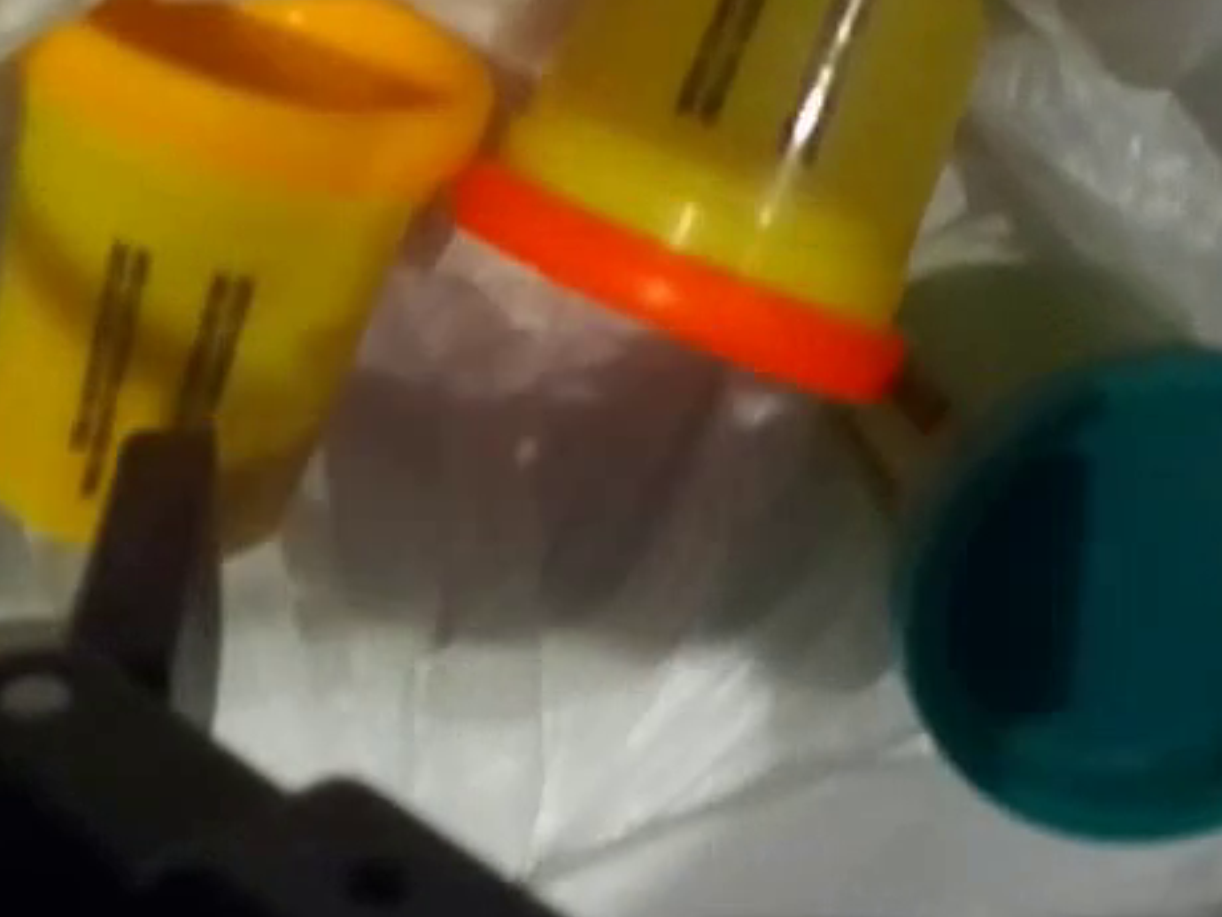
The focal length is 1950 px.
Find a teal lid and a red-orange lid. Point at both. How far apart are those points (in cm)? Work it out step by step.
Teal lid: at (1103, 570), depth: about 19.4 cm
Red-orange lid: at (678, 283), depth: about 18.8 cm
Difference across the image: about 5.2 cm
Depth difference = 19.4 - 18.8 = 0.6 cm
Distance = sqrt(difference across the image^2 + depth difference^2) = sqrt(5.2^2 + 0.6^2) = 5.2 cm
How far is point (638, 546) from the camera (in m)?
0.243
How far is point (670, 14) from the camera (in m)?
0.192
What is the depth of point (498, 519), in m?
0.242
